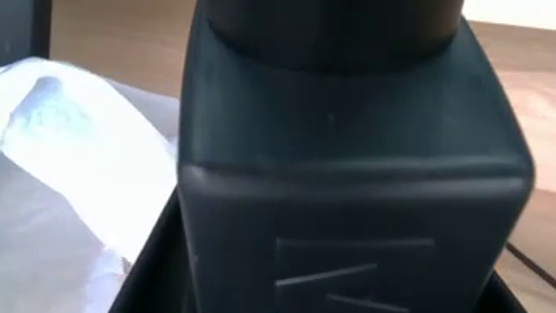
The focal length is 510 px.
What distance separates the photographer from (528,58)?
0.40 m

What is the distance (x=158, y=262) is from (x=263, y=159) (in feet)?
0.15

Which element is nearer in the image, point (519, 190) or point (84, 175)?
point (519, 190)

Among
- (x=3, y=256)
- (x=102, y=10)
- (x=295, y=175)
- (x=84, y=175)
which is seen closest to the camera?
(x=295, y=175)

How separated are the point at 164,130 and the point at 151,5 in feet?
0.99

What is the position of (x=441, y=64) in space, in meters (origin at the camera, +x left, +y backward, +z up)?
(-0.019, -0.062, 0.011)

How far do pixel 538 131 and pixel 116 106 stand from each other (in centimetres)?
33.9

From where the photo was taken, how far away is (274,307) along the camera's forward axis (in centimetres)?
6.4

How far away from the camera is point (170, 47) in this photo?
20.52 inches

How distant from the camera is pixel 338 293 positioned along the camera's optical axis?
0.205 ft

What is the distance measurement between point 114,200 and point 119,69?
35.2 centimetres

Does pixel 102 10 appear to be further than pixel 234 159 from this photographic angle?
Yes

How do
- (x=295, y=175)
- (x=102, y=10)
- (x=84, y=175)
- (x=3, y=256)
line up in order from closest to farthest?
(x=295, y=175), (x=84, y=175), (x=3, y=256), (x=102, y=10)

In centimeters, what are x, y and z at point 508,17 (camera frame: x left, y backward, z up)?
(-13.5, -31.0, 8.1)

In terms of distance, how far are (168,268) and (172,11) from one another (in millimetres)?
449

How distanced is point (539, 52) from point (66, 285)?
0.38 m

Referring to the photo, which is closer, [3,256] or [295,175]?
[295,175]

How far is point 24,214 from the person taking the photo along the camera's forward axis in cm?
29.3

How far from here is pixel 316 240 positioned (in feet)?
0.18

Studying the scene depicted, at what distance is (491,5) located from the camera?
0.31 meters

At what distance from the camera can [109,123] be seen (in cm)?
24.1

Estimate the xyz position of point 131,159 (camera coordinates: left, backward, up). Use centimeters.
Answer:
(6.8, -23.6, -0.2)

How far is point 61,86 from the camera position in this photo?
248 millimetres
